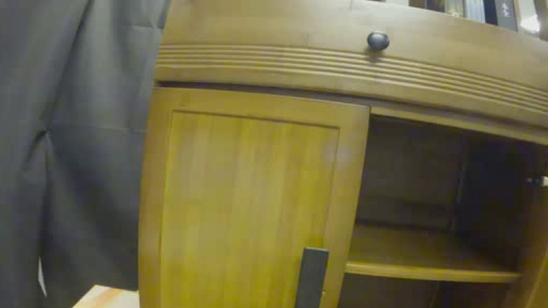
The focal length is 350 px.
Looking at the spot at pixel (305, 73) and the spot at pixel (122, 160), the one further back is the spot at pixel (122, 160).
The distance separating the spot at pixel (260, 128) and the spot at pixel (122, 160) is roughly 71 centimetres.
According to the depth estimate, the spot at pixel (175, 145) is 42 centimetres from the camera.
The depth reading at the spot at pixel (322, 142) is 41 centimetres.
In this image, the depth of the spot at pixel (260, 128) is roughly 41 centimetres.
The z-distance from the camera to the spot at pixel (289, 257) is 41 centimetres.
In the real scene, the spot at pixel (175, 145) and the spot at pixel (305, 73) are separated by 19 centimetres, point to point.
